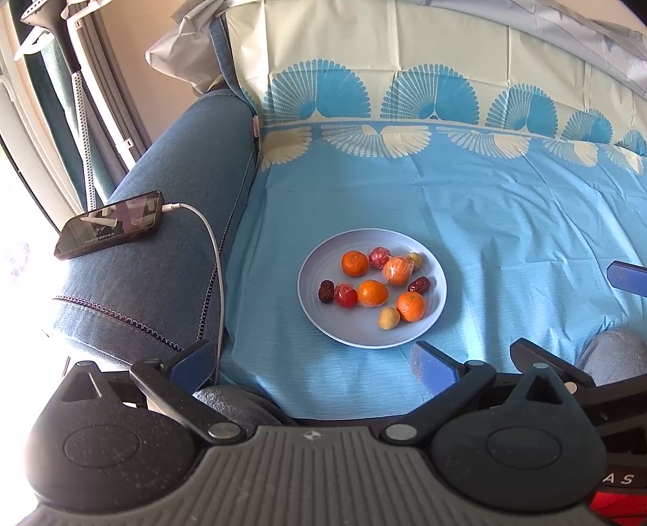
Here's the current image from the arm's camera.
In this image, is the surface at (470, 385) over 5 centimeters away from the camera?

yes

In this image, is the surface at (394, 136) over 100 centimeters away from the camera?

no

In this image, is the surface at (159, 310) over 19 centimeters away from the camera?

yes

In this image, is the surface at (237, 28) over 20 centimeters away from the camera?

yes

